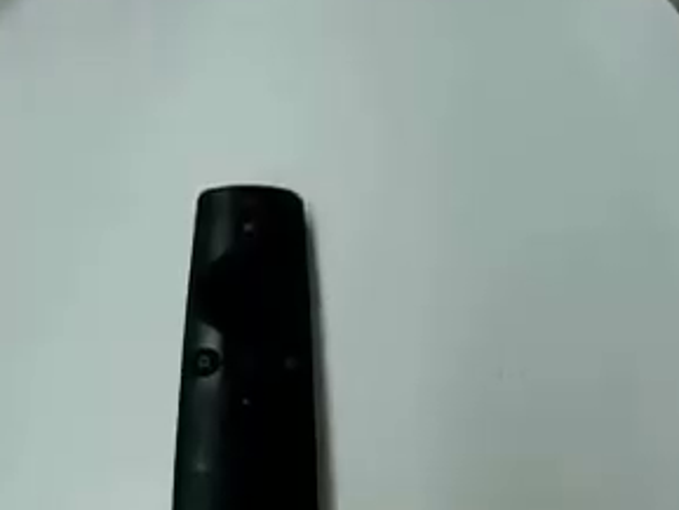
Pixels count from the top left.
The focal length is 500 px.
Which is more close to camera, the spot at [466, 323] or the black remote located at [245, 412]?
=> the black remote located at [245, 412]
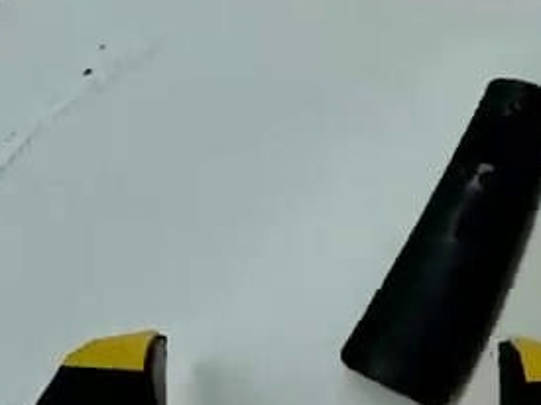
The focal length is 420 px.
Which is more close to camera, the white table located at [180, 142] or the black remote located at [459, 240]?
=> the black remote
